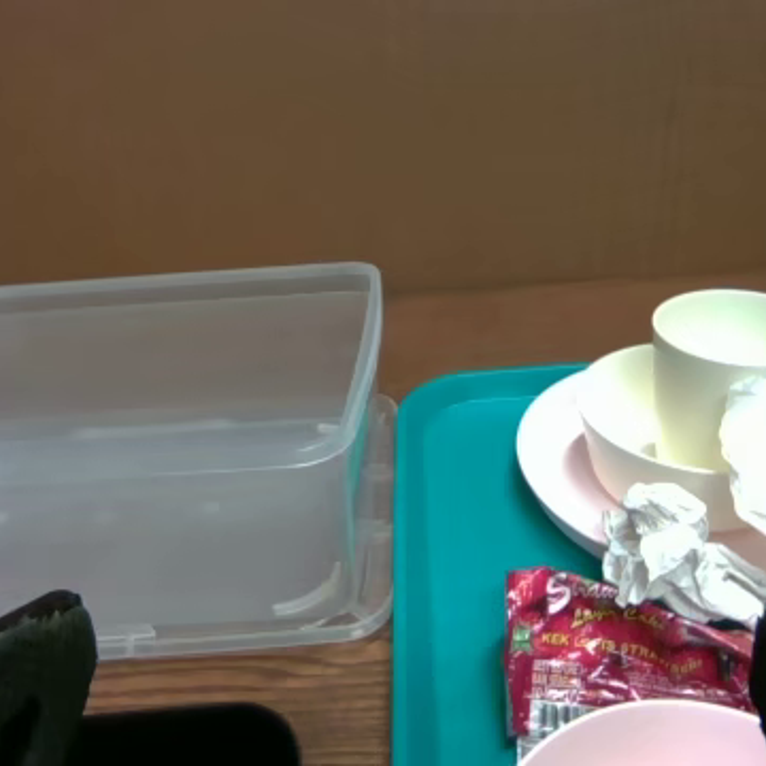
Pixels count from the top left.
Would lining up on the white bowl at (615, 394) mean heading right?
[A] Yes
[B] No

[A]

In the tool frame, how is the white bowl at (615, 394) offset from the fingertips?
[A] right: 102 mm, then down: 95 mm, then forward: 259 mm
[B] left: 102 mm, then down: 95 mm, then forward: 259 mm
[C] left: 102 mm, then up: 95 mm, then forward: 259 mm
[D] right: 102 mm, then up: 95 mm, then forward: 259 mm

[A]

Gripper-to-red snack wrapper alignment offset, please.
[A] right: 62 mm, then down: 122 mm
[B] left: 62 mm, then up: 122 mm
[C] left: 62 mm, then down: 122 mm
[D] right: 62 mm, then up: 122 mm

[A]

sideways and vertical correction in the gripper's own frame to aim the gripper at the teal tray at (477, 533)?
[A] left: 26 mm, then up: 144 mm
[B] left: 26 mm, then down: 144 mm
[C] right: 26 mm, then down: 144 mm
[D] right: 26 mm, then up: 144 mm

[C]

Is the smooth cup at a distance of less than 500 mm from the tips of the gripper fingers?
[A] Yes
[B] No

[A]

